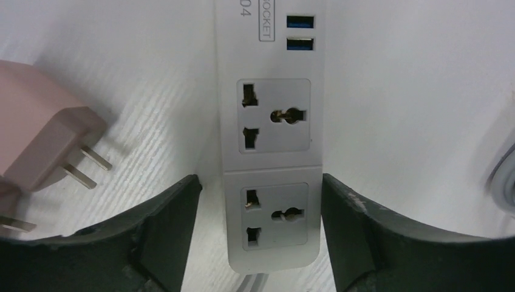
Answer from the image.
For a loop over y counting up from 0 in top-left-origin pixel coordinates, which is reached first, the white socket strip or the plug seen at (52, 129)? the white socket strip
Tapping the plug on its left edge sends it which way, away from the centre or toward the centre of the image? toward the centre
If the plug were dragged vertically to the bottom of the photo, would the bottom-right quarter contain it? no
